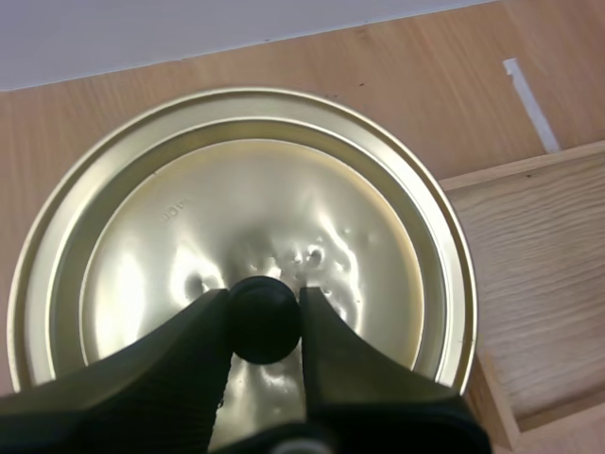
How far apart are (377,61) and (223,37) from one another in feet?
0.396

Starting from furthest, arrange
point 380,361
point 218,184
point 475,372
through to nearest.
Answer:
point 475,372, point 218,184, point 380,361

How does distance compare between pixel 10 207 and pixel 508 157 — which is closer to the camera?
pixel 10 207

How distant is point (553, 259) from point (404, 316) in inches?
6.11

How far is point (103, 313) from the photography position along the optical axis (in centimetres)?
14.4

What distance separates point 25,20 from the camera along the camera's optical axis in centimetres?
26.7

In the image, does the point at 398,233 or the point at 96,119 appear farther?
the point at 96,119

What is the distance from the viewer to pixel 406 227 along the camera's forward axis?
159mm

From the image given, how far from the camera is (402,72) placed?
28.9cm

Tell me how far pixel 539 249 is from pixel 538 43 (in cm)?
18.4

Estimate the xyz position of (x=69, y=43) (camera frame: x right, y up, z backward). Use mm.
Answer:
(-175, 133, -266)

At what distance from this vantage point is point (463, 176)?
0.243 m

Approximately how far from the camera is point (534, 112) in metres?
0.289

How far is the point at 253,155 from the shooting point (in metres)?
0.156

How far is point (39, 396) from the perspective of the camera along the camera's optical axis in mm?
56

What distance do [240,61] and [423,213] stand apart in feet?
0.656

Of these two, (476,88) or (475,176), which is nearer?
(475,176)

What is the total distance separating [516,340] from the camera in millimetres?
232

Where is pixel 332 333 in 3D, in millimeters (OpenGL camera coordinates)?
(5, -25, -84)

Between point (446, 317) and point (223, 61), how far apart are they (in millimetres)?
238

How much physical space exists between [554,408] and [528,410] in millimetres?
16

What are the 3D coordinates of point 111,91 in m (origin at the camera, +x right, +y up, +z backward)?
(-0.143, 0.097, -0.263)

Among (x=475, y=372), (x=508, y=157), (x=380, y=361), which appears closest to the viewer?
(x=380, y=361)
